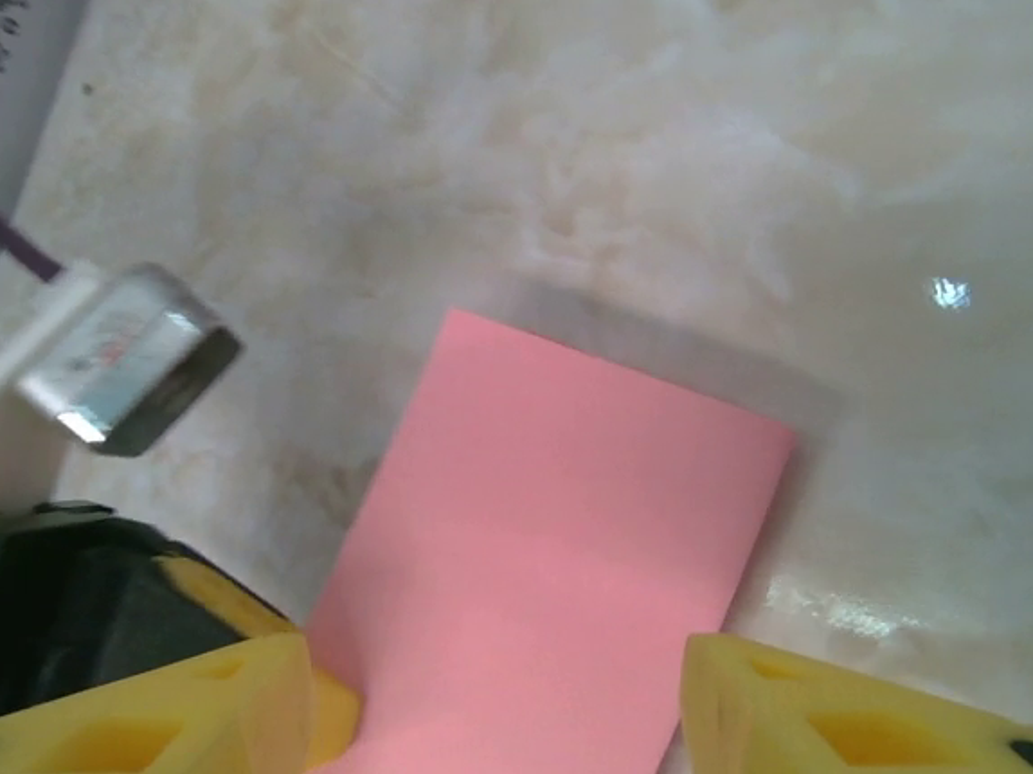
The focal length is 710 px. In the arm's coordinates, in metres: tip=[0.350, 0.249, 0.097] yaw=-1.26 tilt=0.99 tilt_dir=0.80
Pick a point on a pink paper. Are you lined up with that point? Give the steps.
Pink paper: at (562, 513)
Going straight down, the gripper lands at: (722, 671)
Gap right in the picture ≈ -0.027 m
Gap up in the picture ≈ 0.036 m
Picture right, in the arm's axes = (cos(yaw), sin(yaw)) = (cos(-1.26), sin(-1.26)) = (0.306, -0.952)
Picture up, in the arm's axes = (-sin(yaw), cos(yaw)) = (0.952, 0.306)
Move = gap right · picture right + gap up · picture up = -0.027 · (0.306, -0.952) + 0.036 · (0.952, 0.306) = (0.026, 0.037) m
Target = tip + move = (0.350, 0.249) + (0.026, 0.037) = (0.376, 0.286) m
Distance to move = √(0.026² + 0.037²) = 0.045 m
Lined up (within 0.02 m)? 0.045 ≥ 0.02, so no
